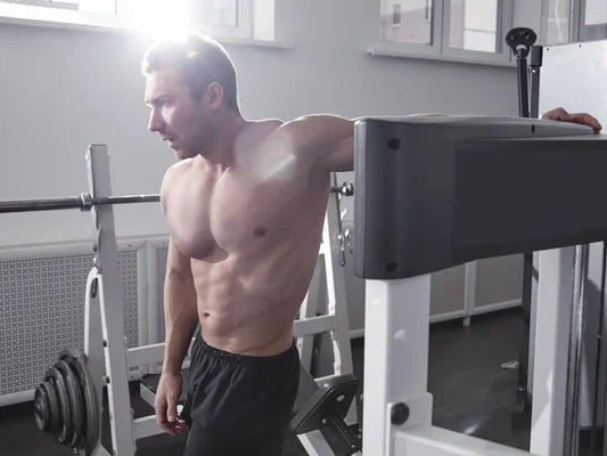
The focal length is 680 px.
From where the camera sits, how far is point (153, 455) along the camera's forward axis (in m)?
2.33

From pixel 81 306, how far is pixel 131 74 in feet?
3.17

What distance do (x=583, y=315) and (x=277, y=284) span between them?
567mm

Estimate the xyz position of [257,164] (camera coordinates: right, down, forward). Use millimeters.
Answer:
(-90, -125, 1349)

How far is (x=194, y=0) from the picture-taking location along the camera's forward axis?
10.3 feet

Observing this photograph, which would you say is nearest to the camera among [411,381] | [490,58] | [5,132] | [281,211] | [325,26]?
[411,381]

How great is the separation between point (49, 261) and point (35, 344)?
323mm

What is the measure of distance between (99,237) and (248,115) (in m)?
1.35

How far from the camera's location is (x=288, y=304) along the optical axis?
4.56 feet

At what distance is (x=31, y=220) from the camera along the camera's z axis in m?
2.69

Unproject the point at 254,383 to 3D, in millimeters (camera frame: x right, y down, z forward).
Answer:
(-98, 312, 1365)

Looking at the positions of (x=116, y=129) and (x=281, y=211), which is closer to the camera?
(x=281, y=211)

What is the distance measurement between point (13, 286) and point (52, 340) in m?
0.27

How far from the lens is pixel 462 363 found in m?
3.27

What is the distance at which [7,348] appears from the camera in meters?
2.54

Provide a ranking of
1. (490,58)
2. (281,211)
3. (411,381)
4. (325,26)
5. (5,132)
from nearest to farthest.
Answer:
1. (411,381)
2. (281,211)
3. (5,132)
4. (325,26)
5. (490,58)

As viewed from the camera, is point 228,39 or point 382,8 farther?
point 382,8

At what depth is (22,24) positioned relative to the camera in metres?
2.53

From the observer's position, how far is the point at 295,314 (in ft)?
4.68

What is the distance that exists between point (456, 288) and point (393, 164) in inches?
135

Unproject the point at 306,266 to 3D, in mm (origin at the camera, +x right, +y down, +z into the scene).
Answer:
(7, 78, 1387)

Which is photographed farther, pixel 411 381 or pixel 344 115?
pixel 344 115

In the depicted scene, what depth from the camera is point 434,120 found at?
0.55 m
